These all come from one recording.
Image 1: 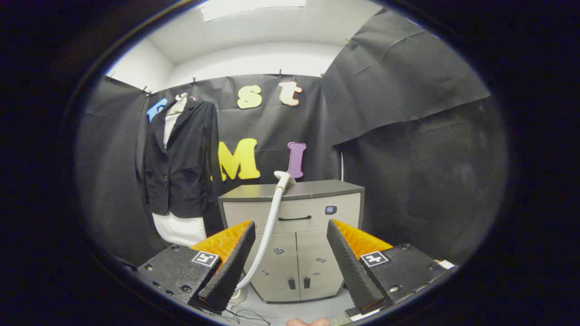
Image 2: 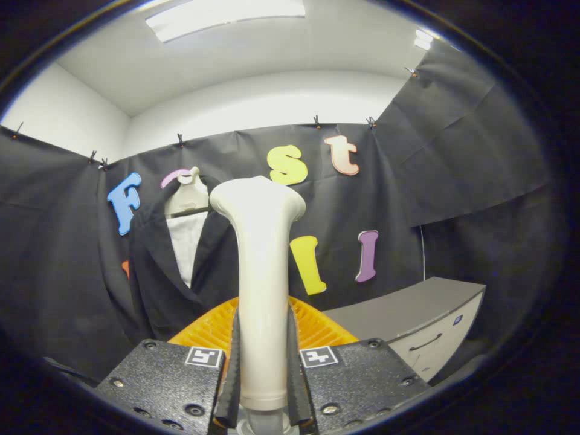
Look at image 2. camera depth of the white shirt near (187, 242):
39.8 cm
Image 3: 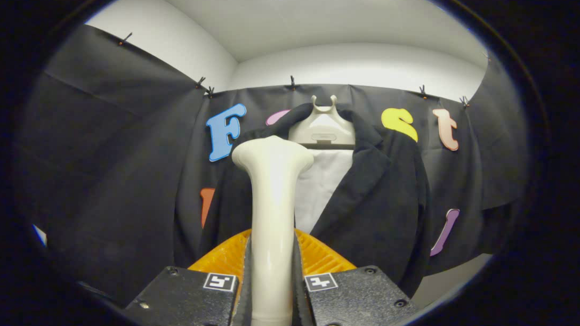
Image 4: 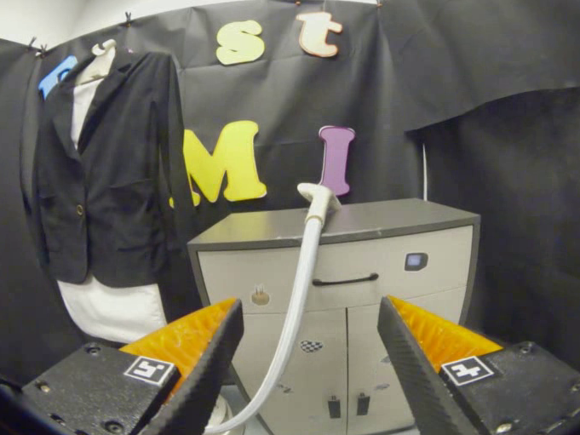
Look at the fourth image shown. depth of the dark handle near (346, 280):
44.7 cm
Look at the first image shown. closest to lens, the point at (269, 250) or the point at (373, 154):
the point at (269, 250)
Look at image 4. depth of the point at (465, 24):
39.5 cm
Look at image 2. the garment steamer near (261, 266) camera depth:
12.5 cm
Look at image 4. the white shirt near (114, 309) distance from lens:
48.0 cm
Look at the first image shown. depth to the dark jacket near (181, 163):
47.3 cm
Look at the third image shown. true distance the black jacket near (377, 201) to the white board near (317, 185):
10.3 cm
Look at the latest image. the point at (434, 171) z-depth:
82.3 cm
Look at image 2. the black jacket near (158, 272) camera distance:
35.5 cm
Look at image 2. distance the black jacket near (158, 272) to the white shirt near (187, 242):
11.3 cm
